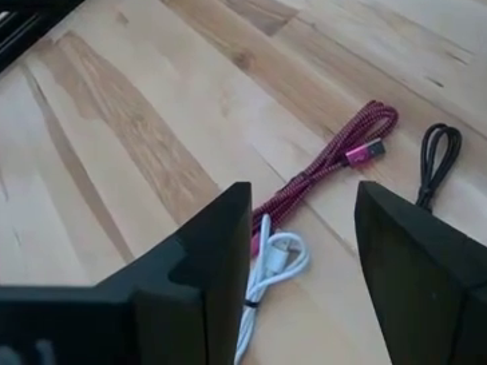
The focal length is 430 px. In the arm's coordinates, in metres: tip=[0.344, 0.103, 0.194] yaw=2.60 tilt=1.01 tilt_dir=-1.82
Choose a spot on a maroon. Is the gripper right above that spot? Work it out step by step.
Maroon: pixel (332, 163)
Where the gripper would land: (418, 322)
Offset right in the image: about -0.041 m
Offset up in the image: about 0.112 m
Image right, in the arm's axes = (cos(yaw), sin(yaw)) = (cos(2.60), sin(2.60)) = (-0.857, 0.516)
Image up, in the arm's axes = (-sin(yaw), cos(yaw)) = (-0.516, -0.857)
Move = offset right * image right + offset up * image up = -0.041 * (-0.857, 0.516) + 0.112 * (-0.516, -0.857) = (-0.023, -0.117) m
Goal = tip + move = (0.344, 0.103) + (-0.023, -0.117) = (0.321, -0.014) m
Length of the move = sqrt((-0.023)^2 + (-0.117)^2) = 0.119 m
Lined up (within 0.02 m)? 0.119 >= 0.02, so no
